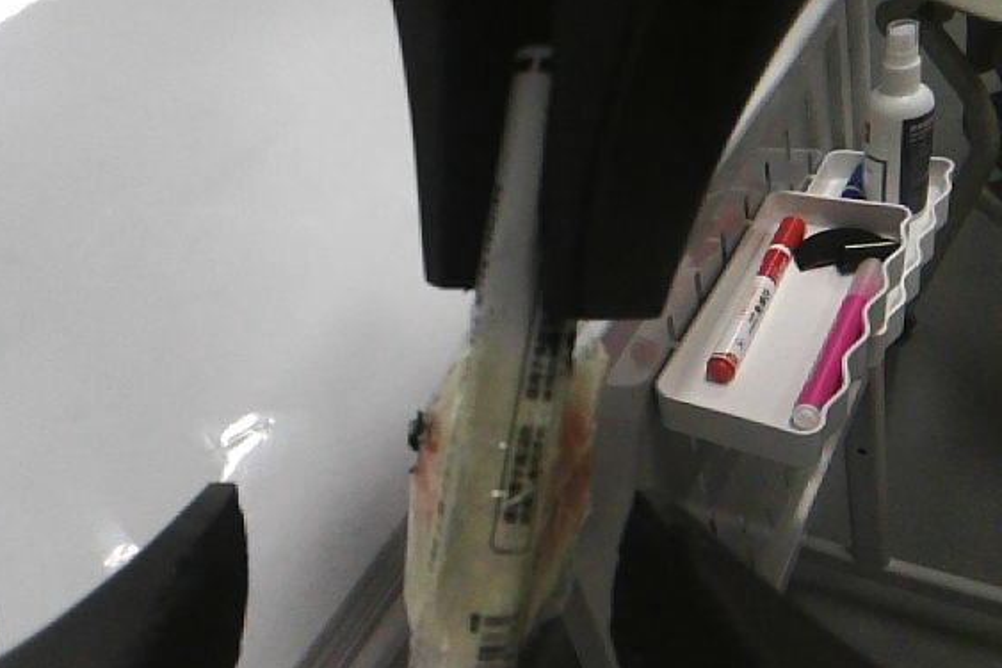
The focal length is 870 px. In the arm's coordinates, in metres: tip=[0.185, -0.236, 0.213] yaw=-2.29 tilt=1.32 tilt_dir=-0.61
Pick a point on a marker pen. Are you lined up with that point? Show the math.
Marker pen: pixel (826, 378)
Where the gripper would land, going straight down: (430, 547)
Offset right in the image ≈ 0.117 m
Offset up in the image ≈ 0.265 m
Image right, in the arm's axes = (cos(yaw), sin(yaw)) = (cos(-2.29), sin(-2.29)) = (-0.659, -0.752)
Image up, in the arm's axes = (-sin(yaw), cos(yaw)) = (0.752, -0.659)
Move = offset right × image right + offset up × image up = 0.117 × (-0.659, -0.752) + 0.265 × (0.752, -0.659) = (0.122, -0.263) m
Target = tip + move = (0.185, -0.236) + (0.122, -0.263) = (0.307, -0.499) m
Length of the move = √(0.122² + (-0.263)²) = 0.290 m
Lined up (within 0.02 m)? 0.290 ≥ 0.02, so no
